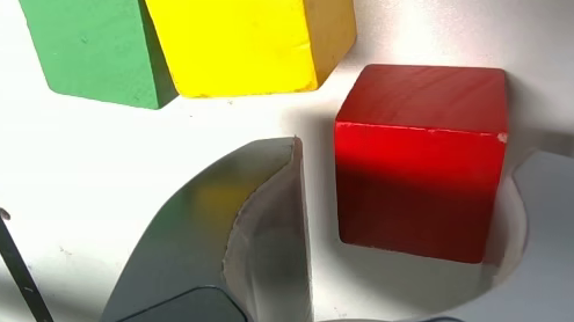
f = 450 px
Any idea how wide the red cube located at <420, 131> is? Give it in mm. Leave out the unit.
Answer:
39
